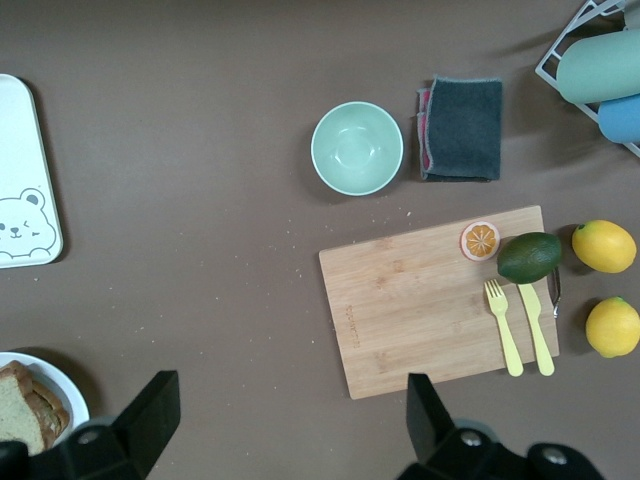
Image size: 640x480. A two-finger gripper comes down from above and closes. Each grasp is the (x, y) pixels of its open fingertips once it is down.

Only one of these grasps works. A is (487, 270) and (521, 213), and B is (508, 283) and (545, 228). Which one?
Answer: B

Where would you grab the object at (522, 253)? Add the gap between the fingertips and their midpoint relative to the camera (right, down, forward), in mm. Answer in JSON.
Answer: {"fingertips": [[525, 285], [528, 228]], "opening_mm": 81, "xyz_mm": [282, 22, 532]}

